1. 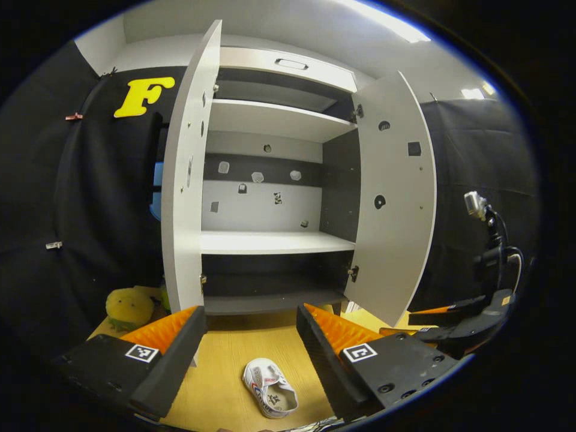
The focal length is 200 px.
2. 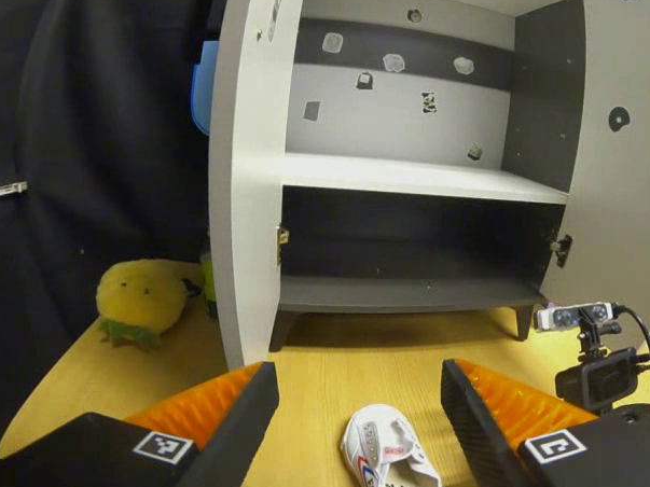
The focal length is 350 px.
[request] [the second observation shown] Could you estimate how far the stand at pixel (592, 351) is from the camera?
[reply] About 0.256 metres.
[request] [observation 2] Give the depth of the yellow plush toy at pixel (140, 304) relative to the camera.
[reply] Roughly 0.549 metres.
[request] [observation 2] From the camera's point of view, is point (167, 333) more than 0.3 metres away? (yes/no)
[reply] yes
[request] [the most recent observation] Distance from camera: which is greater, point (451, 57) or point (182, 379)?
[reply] My answer is point (451, 57).
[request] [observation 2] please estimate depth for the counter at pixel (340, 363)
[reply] 0.545 metres or so.
